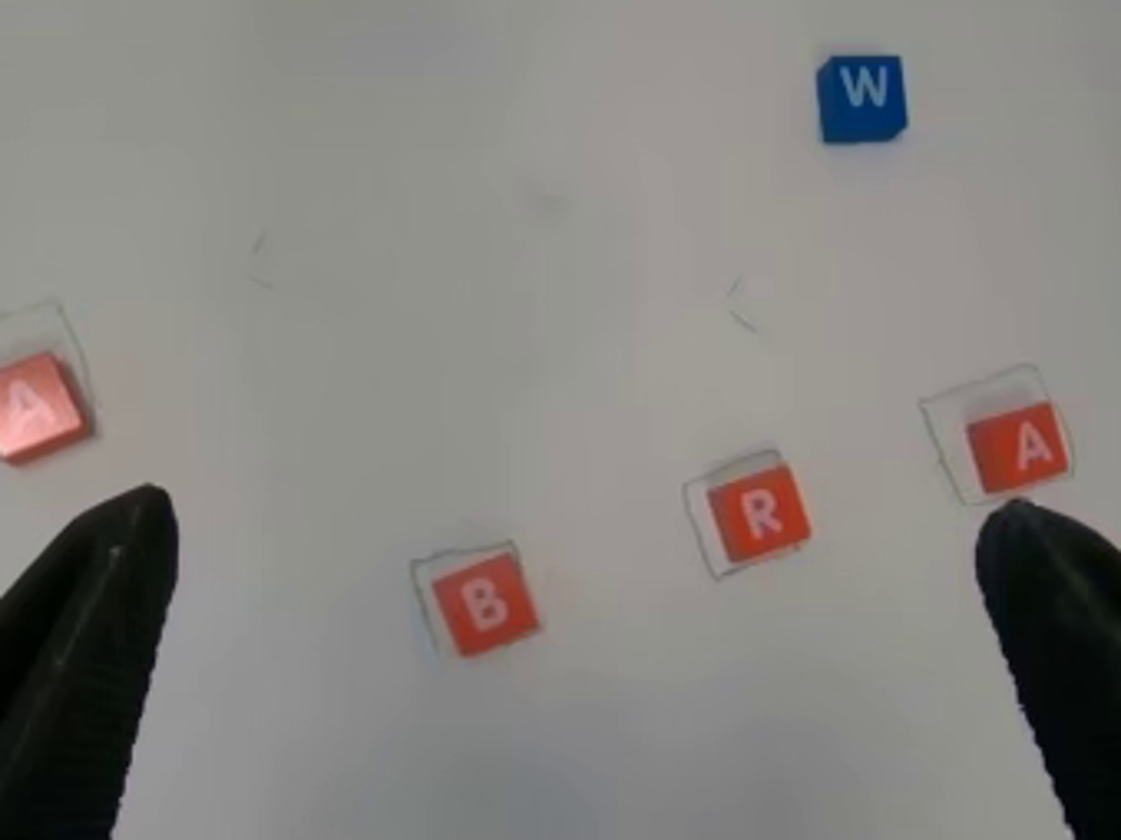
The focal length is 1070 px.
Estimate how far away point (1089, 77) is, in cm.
45.1
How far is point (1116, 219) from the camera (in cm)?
45.0
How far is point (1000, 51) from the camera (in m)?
0.444
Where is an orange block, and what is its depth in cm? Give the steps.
Position in the image: (1016, 441)
Opposite edges: (977, 461), (1060, 436)
Size in the image = sqrt((1060 - 977)**2 + (461 - 436)**2) = 87 px
Real size ~ 3.4 cm
Depth = focal length * real size / size in the image = 1070 * 3.4 / 87 = 41.8 cm
